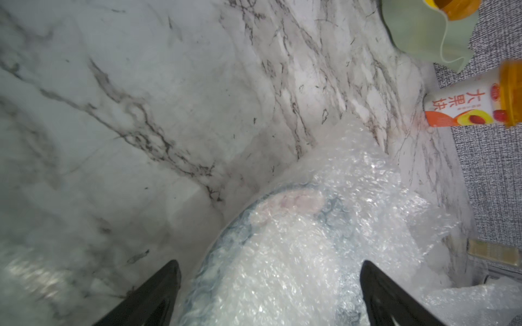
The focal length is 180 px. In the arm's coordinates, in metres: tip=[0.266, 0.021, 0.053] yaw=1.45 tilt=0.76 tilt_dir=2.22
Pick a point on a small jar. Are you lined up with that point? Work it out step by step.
Small jar: at (465, 102)
Spot straight below the gripper: (230, 241)
Offset right in the picture: about 0.367 m
Offset up in the picture: about 0.146 m
Picture right, in the arm's axes = (cos(yaw), sin(yaw)) = (cos(1.45), sin(1.45)) = (0.121, 0.993)
Picture up, in the arm's axes = (-sin(yaw), cos(yaw)) = (-0.993, 0.121)
Move = offset right * picture right + offset up * picture up = 0.367 * (0.121, 0.993) + 0.146 * (-0.993, 0.121) = (-0.101, 0.382) m
Target = tip + move = (0.266, 0.021) + (-0.101, 0.382) = (0.165, 0.403) m
Distance to move = sqrt((-0.101)^2 + 0.382^2) = 0.395 m
Lined up (within 0.02 m)? 0.395 >= 0.02, so no
